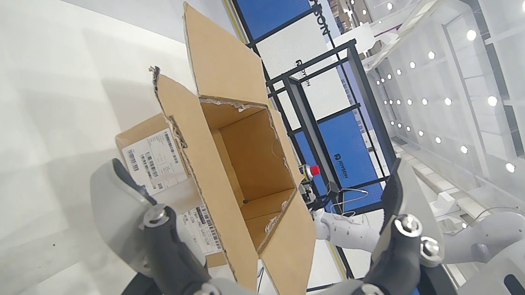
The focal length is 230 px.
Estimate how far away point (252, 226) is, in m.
0.416
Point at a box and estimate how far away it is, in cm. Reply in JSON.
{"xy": [234, 147], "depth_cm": 61.9}
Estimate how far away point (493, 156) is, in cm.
446.9
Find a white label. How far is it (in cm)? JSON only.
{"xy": [152, 160], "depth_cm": 31.7}
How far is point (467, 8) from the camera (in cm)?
395.9
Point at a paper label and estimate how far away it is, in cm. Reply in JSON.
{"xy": [196, 220], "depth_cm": 28.4}
